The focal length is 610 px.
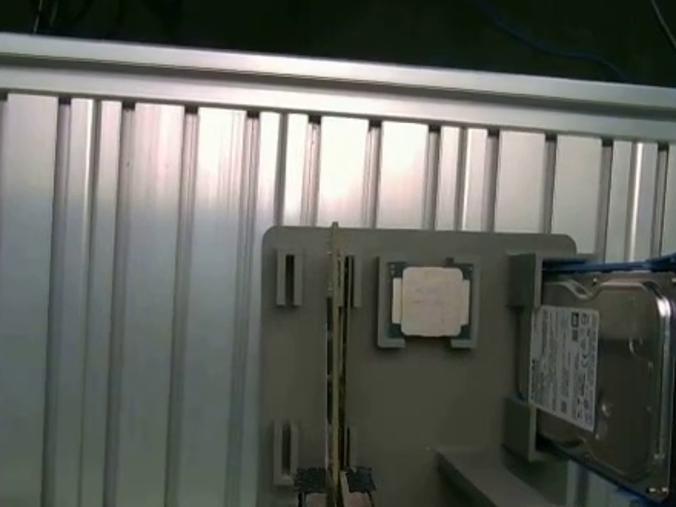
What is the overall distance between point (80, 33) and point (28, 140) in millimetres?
938

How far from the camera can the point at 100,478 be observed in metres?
0.37

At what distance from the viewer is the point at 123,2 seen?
47.12 inches

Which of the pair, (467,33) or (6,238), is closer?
(6,238)

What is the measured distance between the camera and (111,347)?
0.38 meters

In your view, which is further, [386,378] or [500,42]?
[500,42]

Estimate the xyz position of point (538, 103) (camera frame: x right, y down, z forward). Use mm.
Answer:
(133, -99, 422)

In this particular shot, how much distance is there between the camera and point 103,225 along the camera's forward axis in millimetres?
380

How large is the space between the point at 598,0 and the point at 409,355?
124.2cm

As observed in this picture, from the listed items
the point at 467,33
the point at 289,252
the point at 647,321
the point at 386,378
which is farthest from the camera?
the point at 467,33

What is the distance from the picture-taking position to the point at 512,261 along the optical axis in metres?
0.40

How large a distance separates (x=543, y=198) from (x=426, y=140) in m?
0.09

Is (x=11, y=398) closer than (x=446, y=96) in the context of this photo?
Yes

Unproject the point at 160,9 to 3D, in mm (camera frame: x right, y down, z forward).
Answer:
(-350, -477, 1203)

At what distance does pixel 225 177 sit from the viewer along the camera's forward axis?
39.2 centimetres

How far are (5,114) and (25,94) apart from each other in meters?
0.02

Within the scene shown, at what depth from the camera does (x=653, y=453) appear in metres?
0.26

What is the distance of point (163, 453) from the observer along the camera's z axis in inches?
14.81

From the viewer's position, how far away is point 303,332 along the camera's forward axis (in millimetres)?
384

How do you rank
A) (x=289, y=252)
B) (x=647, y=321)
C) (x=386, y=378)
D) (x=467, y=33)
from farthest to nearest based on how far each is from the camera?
(x=467, y=33) > (x=386, y=378) > (x=289, y=252) > (x=647, y=321)

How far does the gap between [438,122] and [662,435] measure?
0.23 metres

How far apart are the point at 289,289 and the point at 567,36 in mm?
1192

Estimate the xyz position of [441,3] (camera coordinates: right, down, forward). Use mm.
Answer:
(210, -509, 1294)
